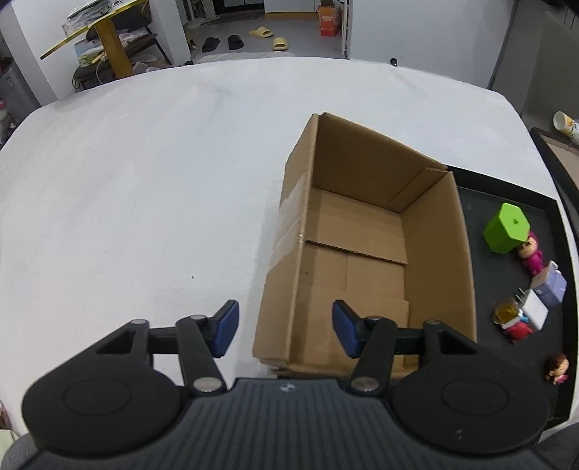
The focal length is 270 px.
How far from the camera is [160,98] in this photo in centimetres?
48.3

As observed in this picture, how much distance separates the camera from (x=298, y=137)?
0.373 m

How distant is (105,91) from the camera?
56.7cm

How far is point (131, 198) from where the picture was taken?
0.346 metres

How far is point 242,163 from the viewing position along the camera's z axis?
0.354 meters

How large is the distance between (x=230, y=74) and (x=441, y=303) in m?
0.572

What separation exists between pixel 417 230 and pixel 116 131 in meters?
0.564

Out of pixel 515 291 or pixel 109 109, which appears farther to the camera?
pixel 109 109

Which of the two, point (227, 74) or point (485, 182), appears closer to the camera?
point (485, 182)

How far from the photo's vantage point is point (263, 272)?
0.901ft

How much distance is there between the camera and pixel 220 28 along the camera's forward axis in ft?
5.841

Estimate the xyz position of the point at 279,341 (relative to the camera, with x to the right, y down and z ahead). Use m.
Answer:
(-0.003, 0.049, 0.128)

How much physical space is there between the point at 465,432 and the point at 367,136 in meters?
0.214

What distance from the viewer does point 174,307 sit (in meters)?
0.264

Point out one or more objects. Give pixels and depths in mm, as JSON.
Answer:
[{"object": "open brown cardboard box", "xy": [438, 250], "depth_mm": 213}]

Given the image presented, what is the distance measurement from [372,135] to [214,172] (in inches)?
8.85

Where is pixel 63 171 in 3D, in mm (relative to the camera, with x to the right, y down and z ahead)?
(-475, -151, 416)

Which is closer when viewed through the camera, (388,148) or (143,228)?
(388,148)
